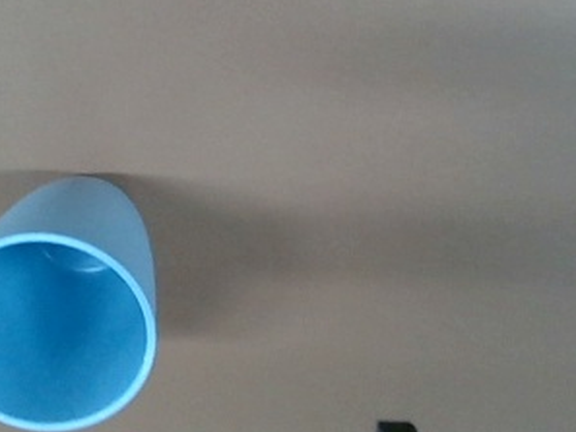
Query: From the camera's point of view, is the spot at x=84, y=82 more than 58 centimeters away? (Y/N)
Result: N.
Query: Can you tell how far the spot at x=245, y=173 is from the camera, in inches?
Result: About 14.1 inches.
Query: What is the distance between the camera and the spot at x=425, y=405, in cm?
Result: Looks like 41.6 centimeters.
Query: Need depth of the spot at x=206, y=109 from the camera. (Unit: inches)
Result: Roughly 13.6 inches.
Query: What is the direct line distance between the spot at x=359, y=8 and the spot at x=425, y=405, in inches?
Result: I'd say 8.4 inches.
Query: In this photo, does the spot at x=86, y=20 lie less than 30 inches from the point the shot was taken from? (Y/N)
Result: Y.
